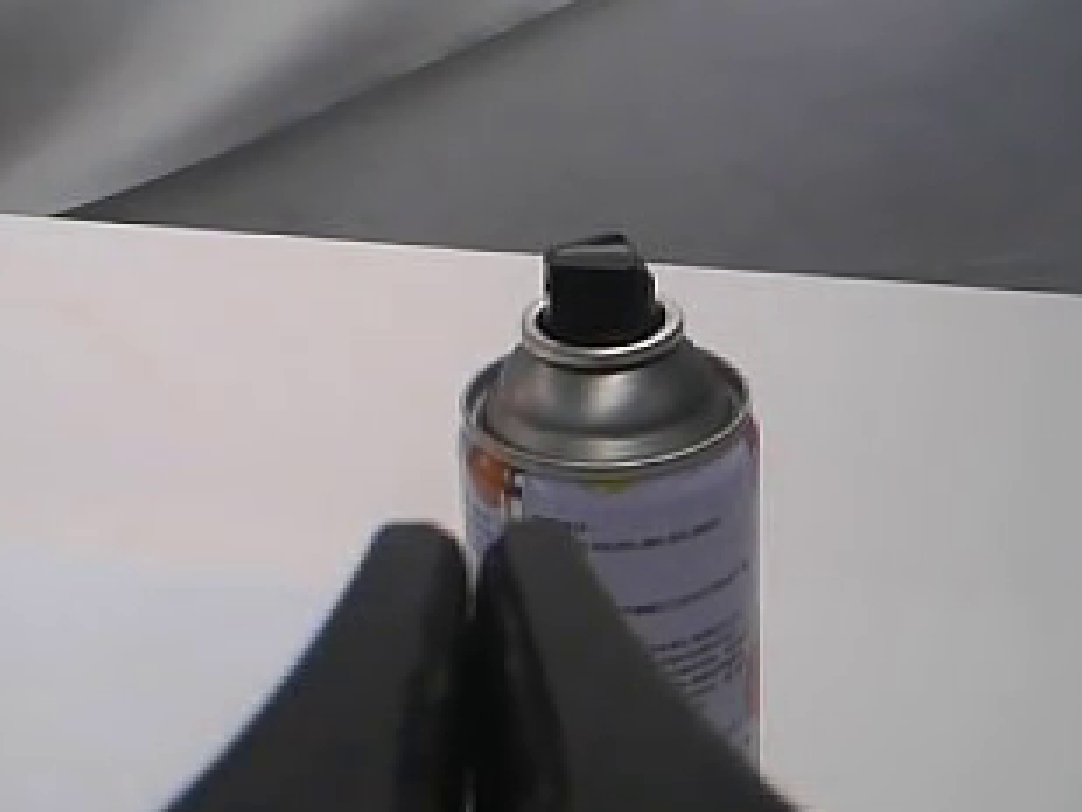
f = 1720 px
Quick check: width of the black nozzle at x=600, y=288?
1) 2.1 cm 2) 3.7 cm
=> 1)
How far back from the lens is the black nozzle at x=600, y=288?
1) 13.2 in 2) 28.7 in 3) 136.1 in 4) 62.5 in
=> 1)
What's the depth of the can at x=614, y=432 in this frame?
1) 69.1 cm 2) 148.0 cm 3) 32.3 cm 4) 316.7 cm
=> 3)
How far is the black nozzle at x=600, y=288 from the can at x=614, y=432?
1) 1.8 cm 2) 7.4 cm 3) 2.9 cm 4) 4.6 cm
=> 3)
